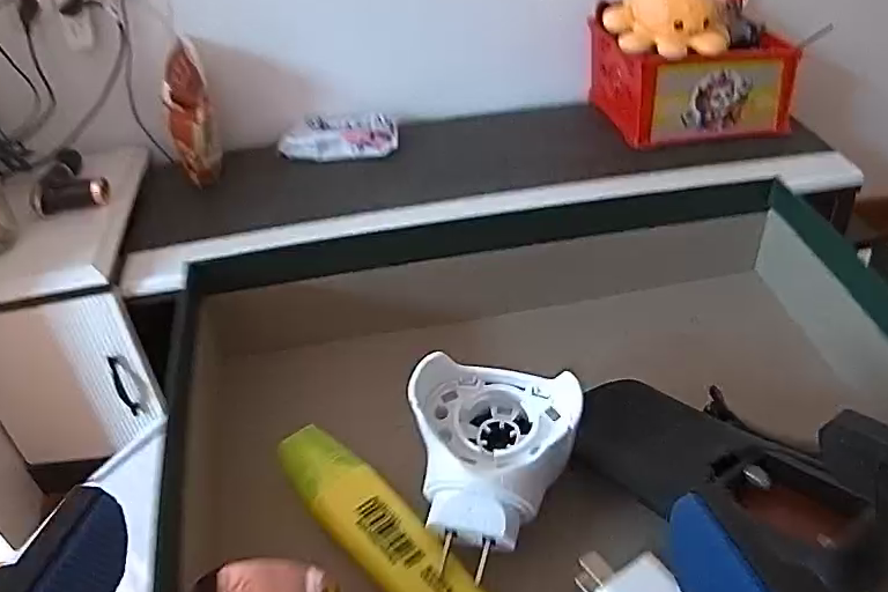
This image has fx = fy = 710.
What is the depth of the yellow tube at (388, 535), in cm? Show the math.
Actual size ≈ 2.5 cm
Edges: (358, 563), (413, 513)
Size in pixels = √((413 − 358)² + (563 − 513)²) = 74 px
Distance from the camera = focal length × actual size / size in pixels = 710 × 2.5 / 74 = 24.0 cm
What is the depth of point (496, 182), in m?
1.047
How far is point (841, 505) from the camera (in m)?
0.154
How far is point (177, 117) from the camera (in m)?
1.064
